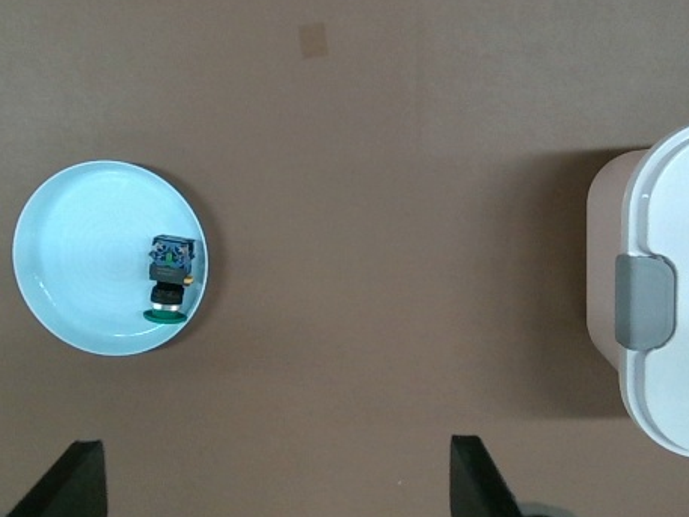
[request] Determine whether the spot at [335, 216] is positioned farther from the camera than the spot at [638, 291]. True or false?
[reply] true
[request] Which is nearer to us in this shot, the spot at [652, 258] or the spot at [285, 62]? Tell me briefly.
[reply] The closer one is the spot at [652, 258].
